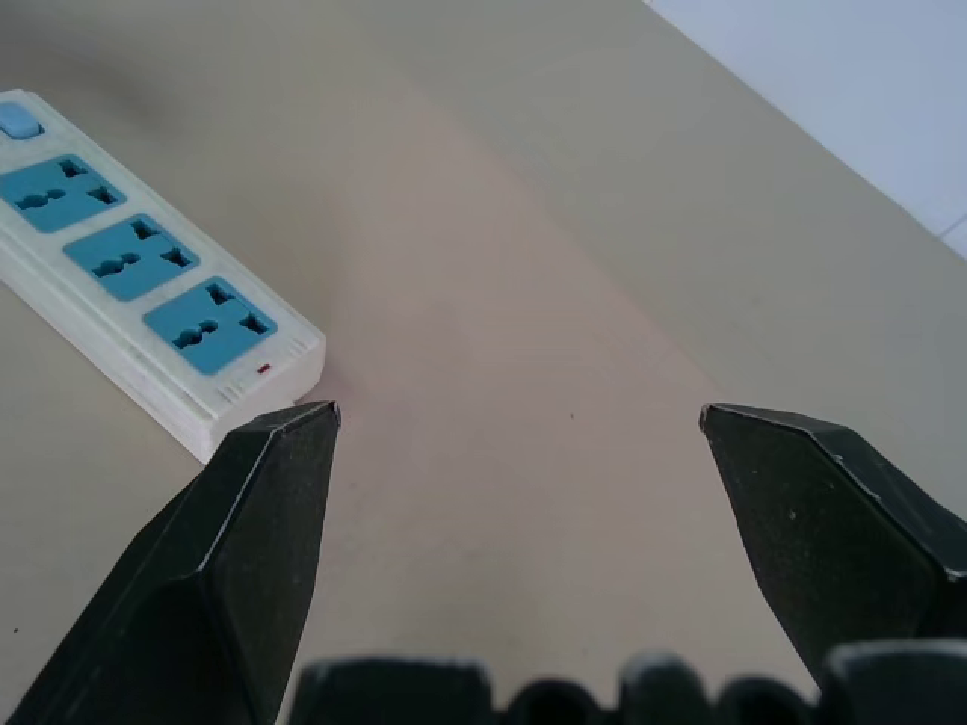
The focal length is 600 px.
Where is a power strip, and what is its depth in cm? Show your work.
Pixel: (129, 280)
Opposite edges: (70, 340), (179, 213)
Size in the image = sqrt((179 - 70)^2 + (340 - 213)^2) = 167 px
Physical size: about 6.6 cm
Depth = focal length * physical size / size in the image = 600 * 6.6 / 167 = 23.7 cm
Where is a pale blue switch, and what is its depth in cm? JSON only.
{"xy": [27, 127], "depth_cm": 24.3}
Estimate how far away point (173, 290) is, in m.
0.225
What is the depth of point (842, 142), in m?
0.544
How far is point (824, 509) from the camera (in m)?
0.071
